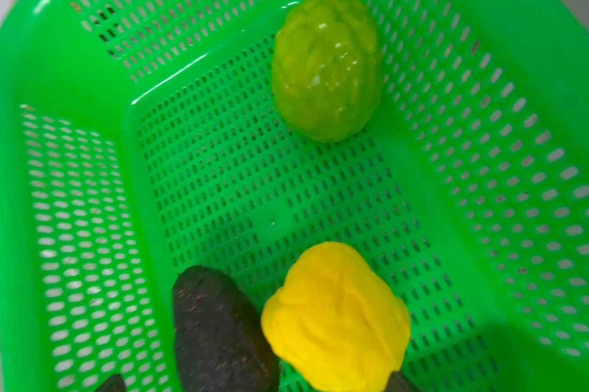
For the yellow fruit near (335, 323) to end up at the green basket near (66, 230), does it shift right or left?
1) right 2) left
Answer: 2) left
Given that the yellow-green fruit near (326, 68) won't move, must the green basket near (66, 230) go left or right to reach it?
1) right 2) left
Answer: 1) right
Using the green basket near (66, 230) as the anchor, which vertical direction in the image is the yellow-green fruit near (326, 68)? Pick up or down.
1) down 2) up
Answer: 2) up
In this photo, which way must the yellow-green fruit near (326, 68) travel vertically to reach the yellow fruit near (335, 323): up or down?
1) up 2) down
Answer: 2) down
